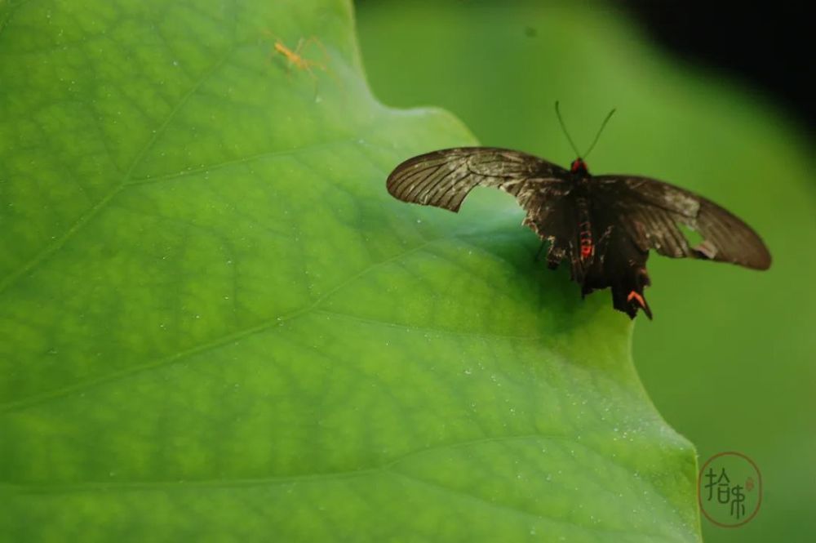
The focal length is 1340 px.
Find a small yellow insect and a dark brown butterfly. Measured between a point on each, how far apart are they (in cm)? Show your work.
Small yellow insect: at (299, 57), depth: about 28.6 cm
Dark brown butterfly: at (586, 215), depth: about 29.6 cm
Difference across the image: about 7.1 cm
Depth difference = 29.6 - 28.6 = 1.0 cm
Straight-line distance = sqrt(difference across the image^2 + depth difference^2) = sqrt(7.1^2 + 1.0^2) = 7.2 cm
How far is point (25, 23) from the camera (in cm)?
25.5
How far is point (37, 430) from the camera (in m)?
0.228
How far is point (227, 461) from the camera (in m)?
0.232
